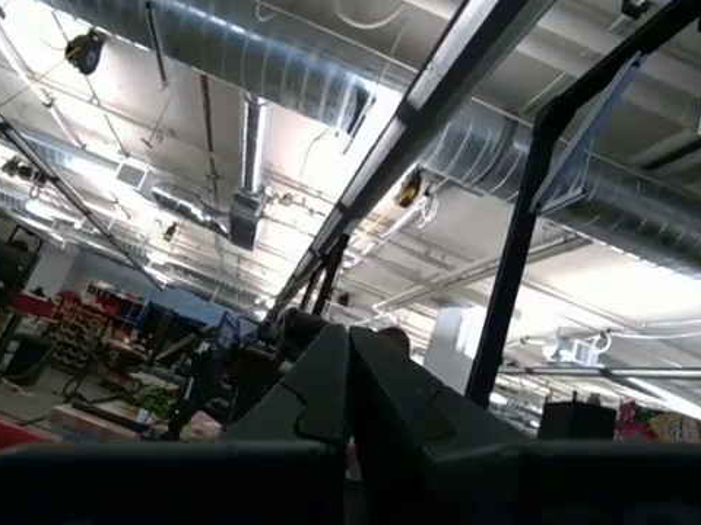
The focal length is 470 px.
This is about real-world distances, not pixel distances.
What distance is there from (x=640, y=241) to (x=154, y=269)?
4853 mm

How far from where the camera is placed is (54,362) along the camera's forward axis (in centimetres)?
466.1

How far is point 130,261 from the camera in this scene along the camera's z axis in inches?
213.42

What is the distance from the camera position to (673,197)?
100.60 inches

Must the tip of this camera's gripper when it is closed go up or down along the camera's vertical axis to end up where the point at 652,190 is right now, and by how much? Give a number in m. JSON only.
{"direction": "up", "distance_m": 0.389}

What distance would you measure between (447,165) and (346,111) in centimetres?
61.0

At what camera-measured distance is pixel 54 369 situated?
4.64m

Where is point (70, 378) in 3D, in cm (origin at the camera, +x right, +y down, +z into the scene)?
(-291.6, 121.1, 466.9)

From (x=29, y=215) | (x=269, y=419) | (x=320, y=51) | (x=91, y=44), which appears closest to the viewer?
(x=269, y=419)

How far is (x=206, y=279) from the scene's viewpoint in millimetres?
5559

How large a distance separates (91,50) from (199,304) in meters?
2.93

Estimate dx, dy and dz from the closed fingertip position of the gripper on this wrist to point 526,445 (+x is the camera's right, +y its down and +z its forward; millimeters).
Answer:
(13, -5, -70)

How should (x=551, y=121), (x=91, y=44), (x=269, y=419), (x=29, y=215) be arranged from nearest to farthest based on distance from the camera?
(x=269, y=419), (x=551, y=121), (x=91, y=44), (x=29, y=215)

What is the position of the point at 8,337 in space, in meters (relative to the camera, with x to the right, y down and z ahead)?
(-3.486, 0.766, 4.499)

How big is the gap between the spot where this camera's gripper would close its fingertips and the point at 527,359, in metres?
5.67

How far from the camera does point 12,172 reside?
497.2cm

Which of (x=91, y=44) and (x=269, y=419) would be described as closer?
(x=269, y=419)

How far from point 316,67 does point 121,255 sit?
4061 mm

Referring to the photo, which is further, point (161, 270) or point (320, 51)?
point (161, 270)

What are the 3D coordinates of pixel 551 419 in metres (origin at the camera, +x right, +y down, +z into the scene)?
(1.454, 1.145, 3.550)

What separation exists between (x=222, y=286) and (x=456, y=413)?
573.9cm

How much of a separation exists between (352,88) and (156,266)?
4.01 m

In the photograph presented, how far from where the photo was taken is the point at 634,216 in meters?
2.53

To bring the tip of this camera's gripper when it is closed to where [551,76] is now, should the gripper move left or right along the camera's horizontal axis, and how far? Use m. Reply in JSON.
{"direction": "right", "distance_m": 0.967}

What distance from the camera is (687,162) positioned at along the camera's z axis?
2665 mm

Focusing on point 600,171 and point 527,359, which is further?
point 527,359

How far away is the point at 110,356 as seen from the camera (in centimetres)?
488.6
